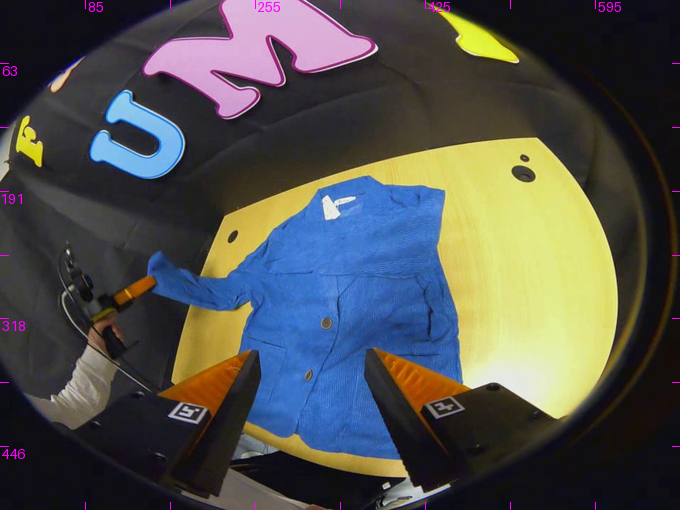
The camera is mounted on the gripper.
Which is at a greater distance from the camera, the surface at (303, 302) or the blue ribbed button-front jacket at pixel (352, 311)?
The surface at (303, 302)

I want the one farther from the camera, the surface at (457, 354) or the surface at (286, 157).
The surface at (286, 157)

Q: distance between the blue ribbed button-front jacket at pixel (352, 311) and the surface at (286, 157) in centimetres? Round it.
Around 46 centimetres

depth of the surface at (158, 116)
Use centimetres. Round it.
Around 30 centimetres

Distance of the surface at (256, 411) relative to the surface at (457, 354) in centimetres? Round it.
Around 38 centimetres

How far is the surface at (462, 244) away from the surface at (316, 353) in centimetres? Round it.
Around 32 centimetres

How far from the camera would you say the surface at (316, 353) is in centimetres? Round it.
Around 35 centimetres

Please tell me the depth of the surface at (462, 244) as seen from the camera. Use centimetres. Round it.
Around 34 centimetres

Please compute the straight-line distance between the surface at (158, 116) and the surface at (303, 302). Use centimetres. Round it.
Around 60 centimetres

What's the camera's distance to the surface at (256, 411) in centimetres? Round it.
Around 32 centimetres

